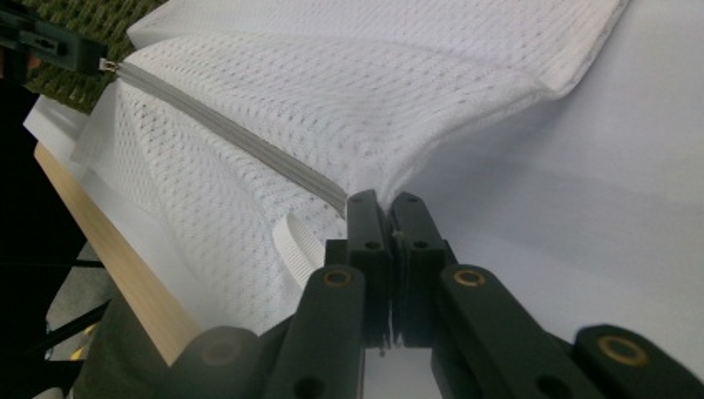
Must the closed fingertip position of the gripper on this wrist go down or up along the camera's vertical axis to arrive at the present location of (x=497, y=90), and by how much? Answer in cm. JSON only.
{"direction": "up", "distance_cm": 4.1}

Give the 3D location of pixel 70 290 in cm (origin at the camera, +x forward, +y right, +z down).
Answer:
(172.3, -135.3, 43.9)

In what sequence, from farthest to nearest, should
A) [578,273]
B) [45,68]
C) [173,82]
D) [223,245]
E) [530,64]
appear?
1. [45,68]
2. [173,82]
3. [223,245]
4. [530,64]
5. [578,273]

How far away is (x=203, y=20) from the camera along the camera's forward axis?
12.57 inches

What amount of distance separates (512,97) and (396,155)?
0.132 feet

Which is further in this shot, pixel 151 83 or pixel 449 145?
pixel 151 83

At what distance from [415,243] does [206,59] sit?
0.20 meters

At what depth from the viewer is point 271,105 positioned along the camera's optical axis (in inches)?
7.06

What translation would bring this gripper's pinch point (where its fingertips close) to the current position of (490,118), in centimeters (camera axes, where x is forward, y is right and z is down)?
(0.3, 3.6, -3.2)

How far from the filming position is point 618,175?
12.1 centimetres

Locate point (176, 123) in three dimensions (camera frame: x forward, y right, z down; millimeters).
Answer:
(217, -105, -45)

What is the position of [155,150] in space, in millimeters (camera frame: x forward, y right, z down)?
(222, -121, -30)

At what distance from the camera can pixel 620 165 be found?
4.78 inches

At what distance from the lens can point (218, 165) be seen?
0.645 feet

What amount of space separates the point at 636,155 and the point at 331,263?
11.1cm

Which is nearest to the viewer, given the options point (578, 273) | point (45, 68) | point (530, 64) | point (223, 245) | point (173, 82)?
point (578, 273)

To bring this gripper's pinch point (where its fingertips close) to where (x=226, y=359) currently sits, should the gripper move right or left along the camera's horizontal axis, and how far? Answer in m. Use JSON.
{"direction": "left", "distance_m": 0.028}

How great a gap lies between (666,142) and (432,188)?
0.08 m

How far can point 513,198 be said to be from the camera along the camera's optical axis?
5.39 inches

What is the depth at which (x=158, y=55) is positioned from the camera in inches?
9.57

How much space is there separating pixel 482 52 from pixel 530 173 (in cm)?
6.2

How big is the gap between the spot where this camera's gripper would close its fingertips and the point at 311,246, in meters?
0.04

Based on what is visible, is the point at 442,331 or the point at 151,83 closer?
the point at 442,331

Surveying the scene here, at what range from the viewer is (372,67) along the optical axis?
0.17m

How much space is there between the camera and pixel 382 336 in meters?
0.08

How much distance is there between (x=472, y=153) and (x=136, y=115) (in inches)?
8.45
